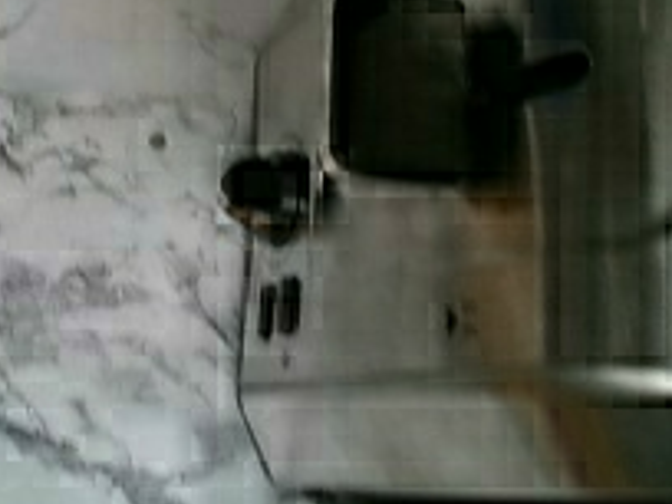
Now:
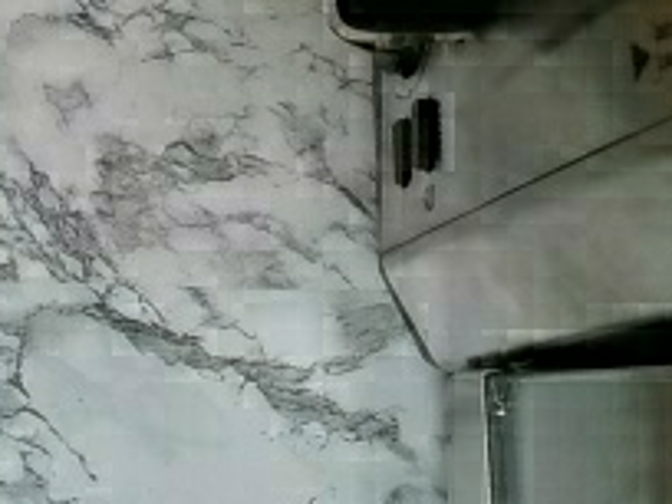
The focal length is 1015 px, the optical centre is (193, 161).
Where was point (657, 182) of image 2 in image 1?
[456, 408]
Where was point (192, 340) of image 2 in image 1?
[70, 448]
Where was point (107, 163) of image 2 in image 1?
[9, 285]
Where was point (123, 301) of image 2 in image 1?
[12, 409]
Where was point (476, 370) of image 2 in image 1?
[308, 500]
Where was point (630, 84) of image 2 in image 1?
[444, 336]
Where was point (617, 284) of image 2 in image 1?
[422, 468]
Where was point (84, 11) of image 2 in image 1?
[1, 147]
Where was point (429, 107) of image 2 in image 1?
[292, 284]
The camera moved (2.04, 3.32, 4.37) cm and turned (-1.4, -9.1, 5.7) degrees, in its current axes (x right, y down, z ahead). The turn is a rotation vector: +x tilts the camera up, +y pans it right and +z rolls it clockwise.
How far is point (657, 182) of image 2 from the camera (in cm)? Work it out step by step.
Match in image 1: (456, 408)
Lens distortion: small
Without the rotation = (456, 408) rotated by (1.4, 9.1, -5.7) degrees = (659, 358)
Shift in y = 358 - 182 = 176 px
Pixels from centre = 358 - 161 = 197 px
Depth = (focal length * move down - pixels from centre * move ahead) / shift = (1015 * 3.32 - 197 * 4.37) / 176 = (3369.8 - 860.89) / 176 = 2508.91 / 176 = 14.3 cm
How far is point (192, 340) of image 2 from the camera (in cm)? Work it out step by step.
Match in image 1: (70, 448)
Lens distortion: small
Without the rotation = (70, 448) rotated by (1.4, 9.1, -5.7) degrees = (259, 423)
Shift in y = 423 - 340 = 83 px
Pixels from centre = 423 - 161 = 262 px
Depth = (focal length * move down - pixels from centre * move ahead) / shift = (1015 * 3.32 - 262 * 4.37) / 83 = (3369.8 - 1144.94) / 83 = 2224.86 / 83 = 26.8 cm
